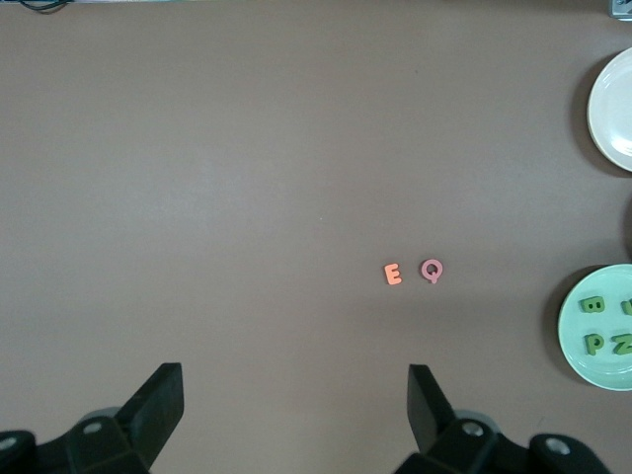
The direct distance between the surface at (158, 238) and the surface at (456, 123) works out to 51.4 cm.
Seen from the camera, the surface at (101, 198) lies at a depth of 62.0 cm.
The direct distance between the surface at (100, 196) and the surface at (117, 57) works out to 22.4 cm.
The z-distance from the camera to the surface at (100, 196) is 62.0 cm.
The estimated depth of the surface at (158, 238) from the camera is 62.1 cm.
The distance of the surface at (60, 117) from the surface at (101, 198) is about 14.7 cm.
From where the picture was taken, the surface at (117, 57) is about 61.0 cm away.
